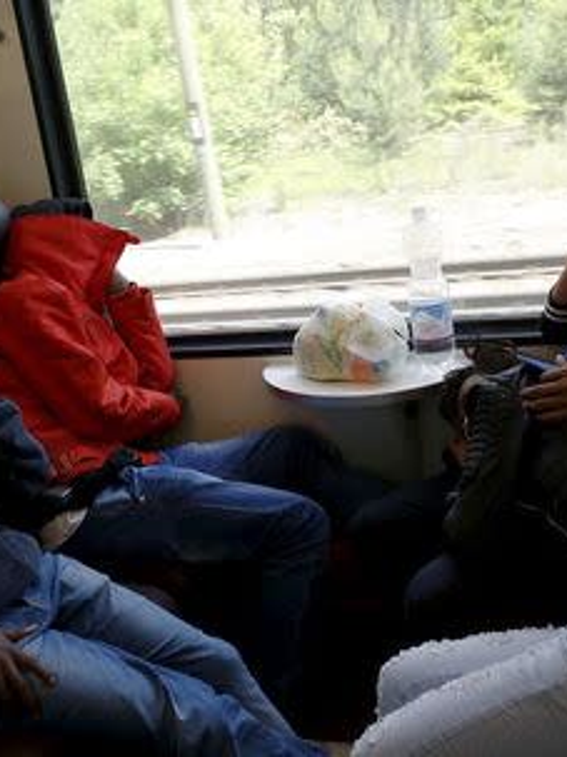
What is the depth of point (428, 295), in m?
1.959
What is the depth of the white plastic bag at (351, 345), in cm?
178.1
